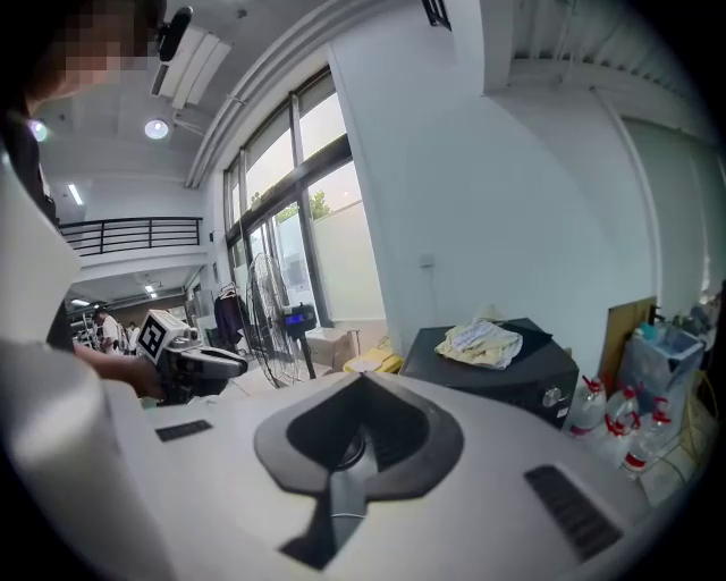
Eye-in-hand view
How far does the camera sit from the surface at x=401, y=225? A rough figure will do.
1.2 metres.
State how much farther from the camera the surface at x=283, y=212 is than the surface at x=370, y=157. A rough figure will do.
1.1 metres.
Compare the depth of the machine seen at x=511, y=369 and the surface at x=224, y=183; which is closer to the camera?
The machine seen at x=511, y=369.
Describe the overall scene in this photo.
This is a wide fisheye view of a tall indoor space with white walls, large windows and a railed upper level. A person stands at the left near a device with a black and white marker, and a standing fan is by the windows. On the right, some cloth lies on a dark box-shaped appliance, with clear bottles on the floor nearby.
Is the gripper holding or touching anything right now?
No, it doesn't appear to be holding or touching anything.
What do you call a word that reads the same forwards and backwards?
It is called a palindrome.
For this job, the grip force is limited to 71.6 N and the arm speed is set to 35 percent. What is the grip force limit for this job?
71.6 N
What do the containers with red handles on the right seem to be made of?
Clear plastic
